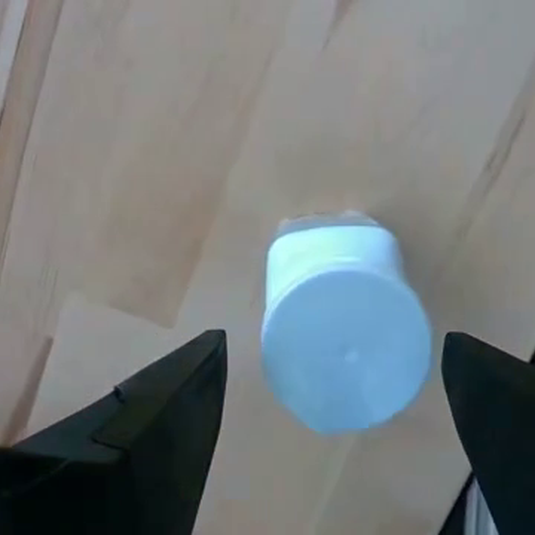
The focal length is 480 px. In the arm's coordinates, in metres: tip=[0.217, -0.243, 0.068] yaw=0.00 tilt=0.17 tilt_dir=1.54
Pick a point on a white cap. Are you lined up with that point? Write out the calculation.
White cap: at (345, 333)
Spot straight below the gripper: (345, 355)
Gap right in the image ≈ 0.000 m
Gap up in the image ≈ 0.005 m
Image right, in the arm's axes = (cos(yaw), sin(yaw)) = (cos(0.00), sin(0.00)) = (1.000, 0.000)
Image up, in the arm's axes = (-sin(yaw), cos(yaw)) = (0.000, 1.000)
Move = gap right × image right + gap up × image up = 0.000 × (1.000, 0.000) + 0.005 × (0.000, 1.000) = (0.000, 0.005) m
Goal = tip + move = (0.217, -0.243) + (0.000, 0.005) = (0.217, -0.238) m
Distance to move = √(0.000² + 0.005²) = 0.005 m
Lined up (within 0.02 m)? 0.005 < 0.02, so yes
